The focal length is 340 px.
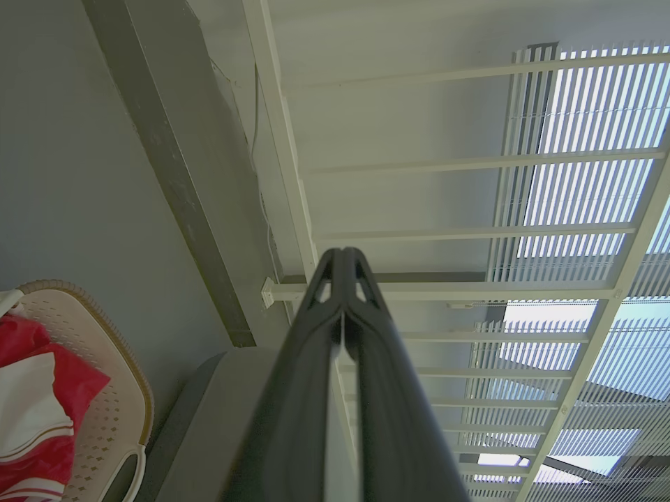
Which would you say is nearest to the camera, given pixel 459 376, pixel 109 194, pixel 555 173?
pixel 109 194

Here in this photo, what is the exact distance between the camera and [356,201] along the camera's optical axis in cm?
109.4

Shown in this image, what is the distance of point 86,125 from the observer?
0.517 meters

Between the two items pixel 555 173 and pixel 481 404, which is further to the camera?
pixel 481 404

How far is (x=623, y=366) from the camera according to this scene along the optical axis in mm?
1231

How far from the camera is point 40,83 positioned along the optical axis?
1.447 ft

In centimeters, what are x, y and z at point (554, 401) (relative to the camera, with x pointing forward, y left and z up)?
(116.0, -74.3, -51.0)

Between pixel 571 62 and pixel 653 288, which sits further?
pixel 653 288

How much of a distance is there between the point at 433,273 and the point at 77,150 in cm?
99.9

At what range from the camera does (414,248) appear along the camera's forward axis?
43.84 inches

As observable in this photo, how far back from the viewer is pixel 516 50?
775 millimetres

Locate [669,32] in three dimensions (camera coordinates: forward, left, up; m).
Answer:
(0.712, -0.752, 0.490)

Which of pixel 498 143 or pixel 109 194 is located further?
pixel 498 143

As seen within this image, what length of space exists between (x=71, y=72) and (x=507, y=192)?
917 millimetres

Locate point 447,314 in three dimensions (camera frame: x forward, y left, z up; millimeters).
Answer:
(1143, -372, -209)

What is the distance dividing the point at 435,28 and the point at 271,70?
394 mm

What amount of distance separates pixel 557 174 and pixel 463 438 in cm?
108.9

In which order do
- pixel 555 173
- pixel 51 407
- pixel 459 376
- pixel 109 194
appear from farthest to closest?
pixel 459 376, pixel 555 173, pixel 109 194, pixel 51 407

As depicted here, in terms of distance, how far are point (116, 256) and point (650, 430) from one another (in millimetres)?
2025

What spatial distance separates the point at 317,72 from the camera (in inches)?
32.89

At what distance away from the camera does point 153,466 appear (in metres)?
0.565

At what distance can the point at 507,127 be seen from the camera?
80.2 centimetres

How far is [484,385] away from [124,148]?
1281 mm
